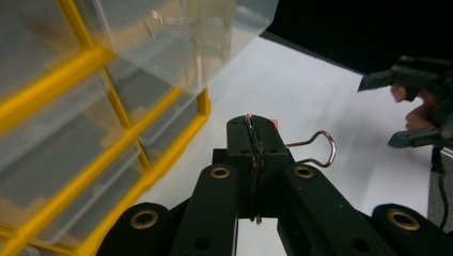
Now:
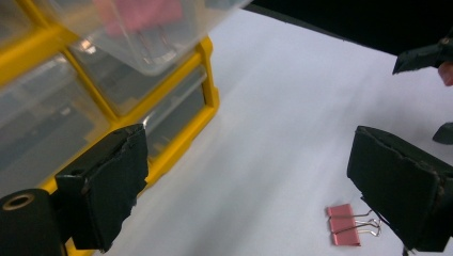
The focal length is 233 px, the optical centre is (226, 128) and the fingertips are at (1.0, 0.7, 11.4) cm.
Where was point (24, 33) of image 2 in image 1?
[73, 53]
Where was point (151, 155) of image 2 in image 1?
[151, 160]
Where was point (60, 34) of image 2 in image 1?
[101, 54]
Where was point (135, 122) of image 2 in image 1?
[144, 129]
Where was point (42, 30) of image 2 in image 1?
[87, 51]
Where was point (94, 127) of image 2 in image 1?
[108, 134]
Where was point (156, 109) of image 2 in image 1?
[161, 117]
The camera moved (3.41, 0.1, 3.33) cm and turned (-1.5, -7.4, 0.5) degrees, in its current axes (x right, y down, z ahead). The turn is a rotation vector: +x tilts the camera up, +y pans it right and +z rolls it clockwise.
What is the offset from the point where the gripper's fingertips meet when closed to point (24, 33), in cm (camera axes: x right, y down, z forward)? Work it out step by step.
In image 1: (73, 53)
Lens distortion: small
Without the rotation = (73, 53) rotated by (1.5, 7.4, -0.5) degrees = (111, 53)
Parallax in x = 111 - 24 = 87 px
Pixels from centre = 111 - 226 = -115 px
Depth = (focal length · move right - pixels from centre · move ahead) / parallax = (233 · 3.41 - (-115) · 3.33) / 87 = (794.53 - (-382.95)) / 87 = 1177.48 / 87 = 13.5 cm
Right of the camera ≈ -11.9 cm
Down from the camera ≈ -5.6 cm
From the fingertips = (right, down, depth) - fingertips = (-11.9, -5.6, 13.5) - (1.0, 0.7, 11.4) = (-12.9, -6.3, 2.1) cm
Between the fingers? no
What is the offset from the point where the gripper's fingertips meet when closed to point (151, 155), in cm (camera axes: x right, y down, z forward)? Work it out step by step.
In image 1: (151, 160)
Lens distortion: small
Without the rotation = (151, 160) rotated by (1.5, 7.4, -0.5) degrees = (183, 153)
Parallax in x = 183 - 151 = 32 px
Pixels from centre = 183 - 226 = -43 px
Depth = (focal length · move right - pixels from centre · move ahead) / parallax = (233 · 3.41 - (-43) · 3.33) / 32 = (794.53 - (-143.19)) / 32 = 937.72 / 32 = 29.3 cm
Right of the camera = (x - centre x) · depth / focal length = (151 - 226) · 29.3 / 233 = -9.4 cm
Down from the camera = (y - centre y) · depth / focal length = (155 - 128) · 29.3 / 233 = 3.4 cm
From the fingertips = (right, down, depth) - fingertips = (-9.4, 3.4, 29.3) - (1.0, 0.7, 11.4) = (-10.4, 2.7, 17.9) cm
Between the fingers? no
